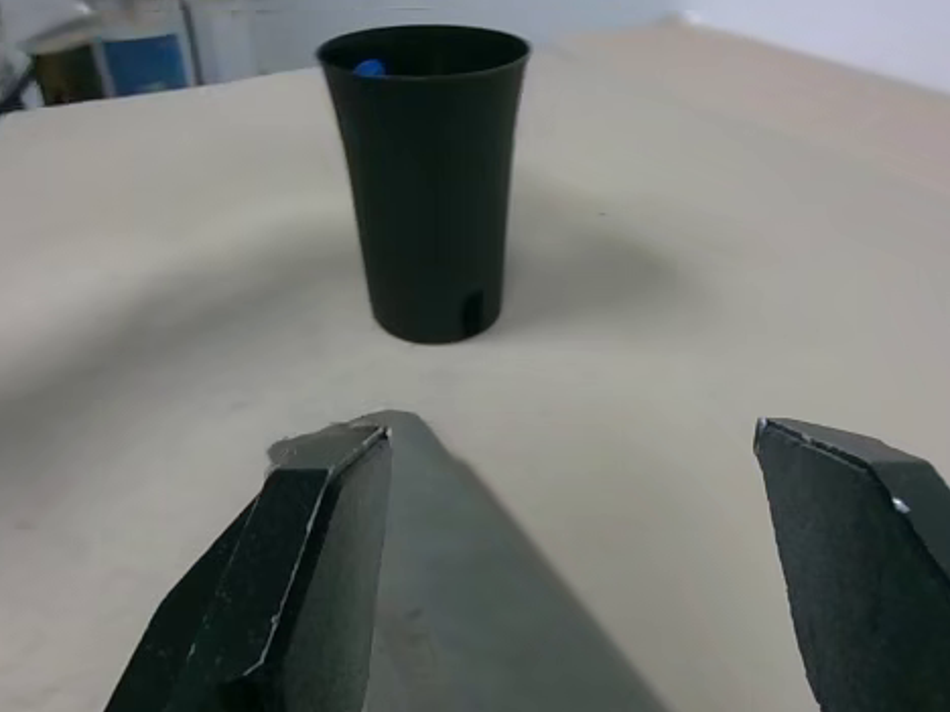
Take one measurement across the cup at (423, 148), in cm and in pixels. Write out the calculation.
Physical size ≈ 13.3 cm
Opposite edges: (423, 25), (423, 343)
Size in pixels = 343 − 25 = 318 px
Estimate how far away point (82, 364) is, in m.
0.33
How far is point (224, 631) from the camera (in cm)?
6.3
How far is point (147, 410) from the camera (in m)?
0.30
